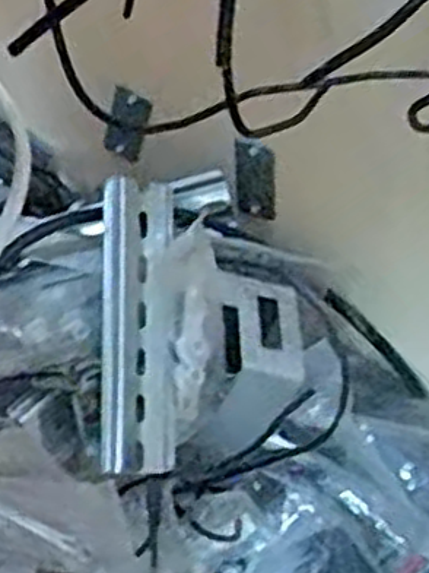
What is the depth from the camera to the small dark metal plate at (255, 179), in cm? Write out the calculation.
Edge pixels: (255, 139), (254, 218)
Real size across the view ≈ 3.9 cm
Size in pixels = √((255 - 254)² + (218 - 139)²) = 79 px
Focal length ≈ 970 px
Depth = focal length · real size / size in pixels = 970 · 3.9 / 79 = 47.9 cm
